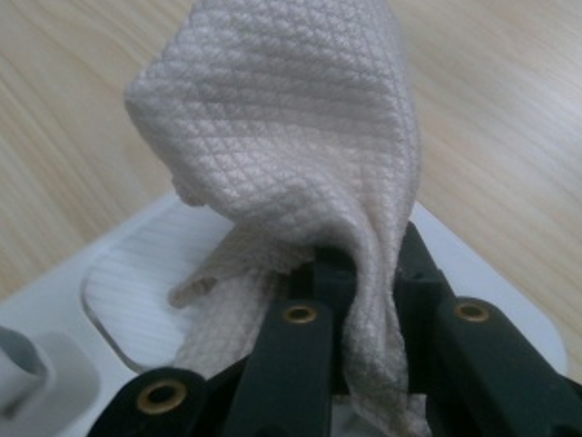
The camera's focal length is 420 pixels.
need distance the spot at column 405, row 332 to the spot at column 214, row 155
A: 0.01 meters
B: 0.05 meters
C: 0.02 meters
B
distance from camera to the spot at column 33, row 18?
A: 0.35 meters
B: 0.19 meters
B
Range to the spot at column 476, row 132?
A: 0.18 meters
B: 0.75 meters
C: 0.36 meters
A
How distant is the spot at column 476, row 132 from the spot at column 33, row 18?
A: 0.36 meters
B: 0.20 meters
B
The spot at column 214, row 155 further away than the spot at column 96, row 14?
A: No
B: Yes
A
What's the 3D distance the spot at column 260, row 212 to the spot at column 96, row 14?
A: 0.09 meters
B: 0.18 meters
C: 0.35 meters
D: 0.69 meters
B
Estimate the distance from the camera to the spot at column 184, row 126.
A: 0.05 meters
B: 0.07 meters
B
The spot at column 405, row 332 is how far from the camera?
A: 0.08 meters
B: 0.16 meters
A
